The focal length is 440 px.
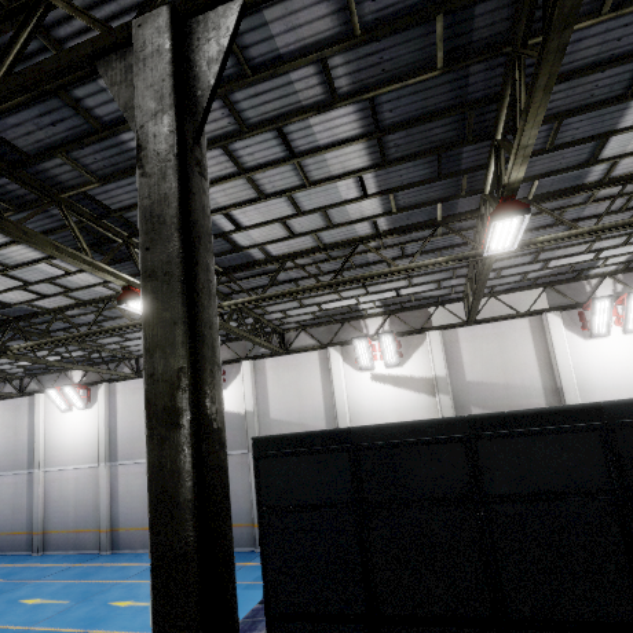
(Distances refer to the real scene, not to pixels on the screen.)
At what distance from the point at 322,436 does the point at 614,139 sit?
760cm

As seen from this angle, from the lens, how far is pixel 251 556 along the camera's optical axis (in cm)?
1663

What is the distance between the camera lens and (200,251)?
333 centimetres

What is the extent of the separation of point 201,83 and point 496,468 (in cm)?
695

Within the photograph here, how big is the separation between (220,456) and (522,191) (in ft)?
31.2

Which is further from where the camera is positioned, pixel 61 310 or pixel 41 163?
pixel 61 310

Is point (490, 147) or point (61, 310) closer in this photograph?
point (490, 147)

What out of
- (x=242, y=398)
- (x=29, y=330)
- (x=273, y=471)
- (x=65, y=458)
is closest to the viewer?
(x=273, y=471)

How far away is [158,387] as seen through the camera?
2.96 m

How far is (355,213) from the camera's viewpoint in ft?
33.2

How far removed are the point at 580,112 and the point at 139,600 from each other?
16.1m

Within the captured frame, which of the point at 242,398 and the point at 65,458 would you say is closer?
the point at 242,398

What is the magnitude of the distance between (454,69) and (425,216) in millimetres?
4461

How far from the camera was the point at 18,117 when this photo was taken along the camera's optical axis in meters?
6.11

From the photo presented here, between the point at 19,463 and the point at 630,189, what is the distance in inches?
1071

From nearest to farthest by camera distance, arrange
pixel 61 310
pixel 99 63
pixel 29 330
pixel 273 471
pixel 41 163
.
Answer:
pixel 99 63 → pixel 41 163 → pixel 273 471 → pixel 61 310 → pixel 29 330

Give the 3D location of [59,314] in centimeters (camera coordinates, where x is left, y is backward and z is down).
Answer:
(846, -1390, -4)

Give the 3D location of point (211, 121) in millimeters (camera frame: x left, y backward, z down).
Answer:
(1610, -6752, -2889)

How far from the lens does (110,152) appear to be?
7.04m

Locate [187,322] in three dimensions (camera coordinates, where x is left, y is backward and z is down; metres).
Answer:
(0.91, -3.03, 0.05)

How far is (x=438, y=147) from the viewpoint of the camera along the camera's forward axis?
8.18m

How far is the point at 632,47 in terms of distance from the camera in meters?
6.64

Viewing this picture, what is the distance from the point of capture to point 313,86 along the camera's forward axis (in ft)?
21.0
